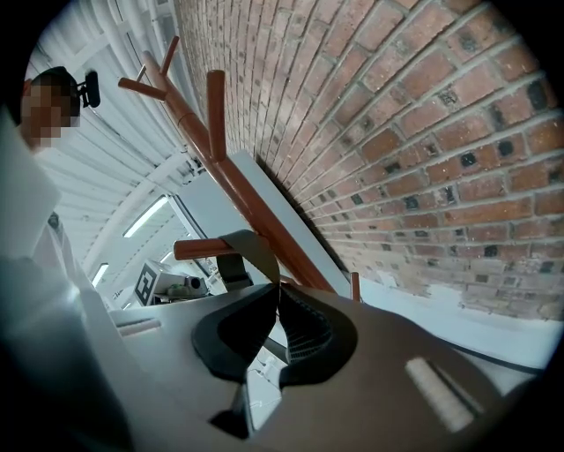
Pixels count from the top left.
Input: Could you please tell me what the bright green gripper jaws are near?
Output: The gripper jaws are actually black rather than bright green, and they are near a reddish-brown stand.
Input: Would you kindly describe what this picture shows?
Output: A gripper with dark jaws is in front of a reddish-brown stand with several pegs, in a room with a pale ceiling and a person partly visible at the left.
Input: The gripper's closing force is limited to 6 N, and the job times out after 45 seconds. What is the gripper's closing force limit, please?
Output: It is 6 N.
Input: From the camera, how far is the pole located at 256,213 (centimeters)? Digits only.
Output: 14.1
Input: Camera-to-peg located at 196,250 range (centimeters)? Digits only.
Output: 11.2
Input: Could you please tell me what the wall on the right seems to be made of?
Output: It seems to be made of bricks with pale mortar between them.
